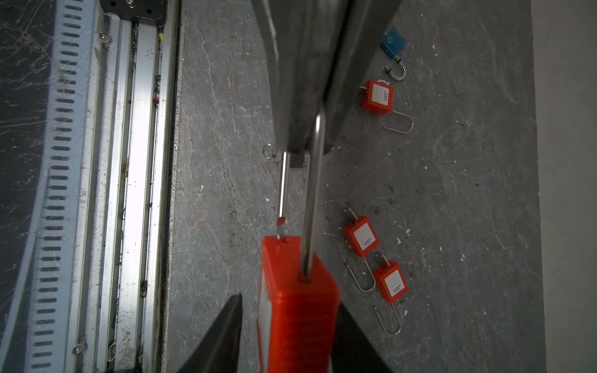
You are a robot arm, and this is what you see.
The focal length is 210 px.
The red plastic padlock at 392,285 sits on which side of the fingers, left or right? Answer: right
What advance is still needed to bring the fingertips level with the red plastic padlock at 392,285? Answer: Looks like 16.2 centimeters.
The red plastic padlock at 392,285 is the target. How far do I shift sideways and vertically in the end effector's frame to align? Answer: You'd move 17.0 centimeters right and 18.7 centimeters down.
